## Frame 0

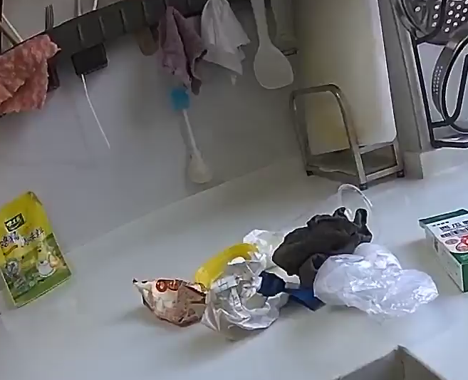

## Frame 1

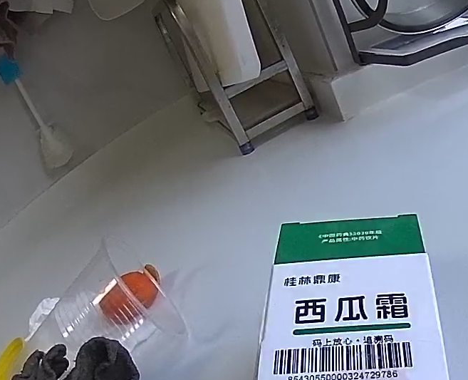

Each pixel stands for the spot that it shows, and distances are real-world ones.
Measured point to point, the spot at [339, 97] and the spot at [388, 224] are 24.9 centimetres apart.
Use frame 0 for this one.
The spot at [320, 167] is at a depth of 79.3 centimetres.
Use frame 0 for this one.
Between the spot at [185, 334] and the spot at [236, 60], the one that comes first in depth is the spot at [185, 334].
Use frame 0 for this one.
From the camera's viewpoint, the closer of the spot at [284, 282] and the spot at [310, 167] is the spot at [284, 282].
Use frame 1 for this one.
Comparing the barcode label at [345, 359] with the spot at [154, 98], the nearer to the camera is the barcode label at [345, 359].
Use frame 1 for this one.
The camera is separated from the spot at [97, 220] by 48.0 centimetres.
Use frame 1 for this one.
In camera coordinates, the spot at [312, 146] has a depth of 36.4 centimetres.
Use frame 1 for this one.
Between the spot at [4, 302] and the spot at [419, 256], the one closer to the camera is the spot at [419, 256].
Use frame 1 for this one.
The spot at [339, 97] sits 37.2 centimetres from the camera.
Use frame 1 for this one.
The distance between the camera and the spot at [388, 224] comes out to 14.4 centimetres.
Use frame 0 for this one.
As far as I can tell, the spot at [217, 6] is 72.2 centimetres from the camera.
